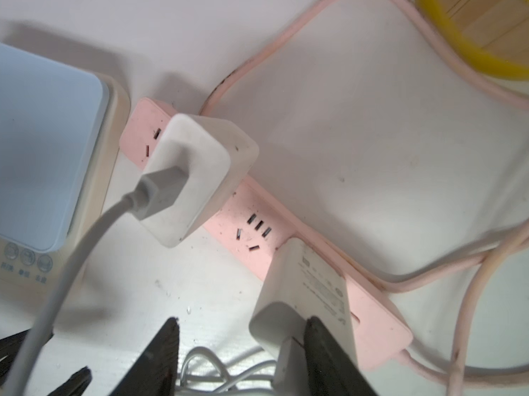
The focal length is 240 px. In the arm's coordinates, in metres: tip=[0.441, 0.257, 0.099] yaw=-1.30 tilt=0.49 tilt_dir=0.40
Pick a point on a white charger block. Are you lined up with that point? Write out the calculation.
White charger block: at (204, 145)
Going straight down, the gripper lands at: (242, 329)
Offset right in the picture ~ -0.016 m
Offset up in the picture ~ 0.070 m
Picture right, in the arm's axes = (cos(yaw), sin(yaw)) = (cos(-1.30), sin(-1.30)) = (0.267, -0.964)
Picture up, in the arm's axes = (-sin(yaw), cos(yaw)) = (0.964, 0.267)
Move = offset right * picture right + offset up * picture up = -0.016 * (0.267, -0.964) + 0.070 * (0.964, 0.267) = (0.063, 0.034) m
New position = tip + move = (0.441, 0.257) + (0.063, 0.034) = (0.504, 0.291) m
Distance to move = sqrt(0.063**2 + 0.034**2) = 0.072 m
Lined up (within 0.02 m)? 0.072 >= 0.02, so no
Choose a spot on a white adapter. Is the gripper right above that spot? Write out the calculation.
White adapter: at (303, 291)
Going straight down, the gripper lands at: (242, 329)
Offset right in the picture ~ 0.027 m
Offset up in the picture ~ 0.011 m
Picture right, in the arm's axes = (cos(yaw), sin(yaw)) = (cos(-1.30), sin(-1.30)) = (0.267, -0.964)
Picture up, in the arm's axes = (-sin(yaw), cos(yaw)) = (0.964, 0.267)
Move = offset right * picture right + offset up * picture up = 0.027 * (0.267, -0.964) + 0.011 * (0.964, 0.267) = (0.018, -0.023) m
New position = tip + move = (0.441, 0.257) + (0.018, -0.023) = (0.459, 0.234) m
Distance to move = sqrt(0.018**2 + (-0.023)**2) = 0.029 m
Lined up (within 0.02 m)? 0.029 >= 0.02, so no
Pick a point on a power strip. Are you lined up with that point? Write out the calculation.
Power strip: at (254, 223)
Going straight down, the gripper lands at: (242, 329)
Offset right in the picture ~ 0.004 m
Offset up in the picture ~ 0.035 m
Picture right, in the arm's axes = (cos(yaw), sin(yaw)) = (cos(-1.30), sin(-1.30)) = (0.267, -0.964)
Picture up, in the arm's axes = (-sin(yaw), cos(yaw)) = (0.964, 0.267)
Move = offset right * picture right + offset up * picture up = 0.004 * (0.267, -0.964) + 0.035 * (0.964, 0.267) = (0.035, 0.005) m
New position = tip + move = (0.441, 0.257) + (0.035, 0.005) = (0.476, 0.262) m
Distance to move = sqrt(0.035**2 + 0.005**2) = 0.035 m
Lined up (within 0.02 m)? 0.035 >= 0.02, so no
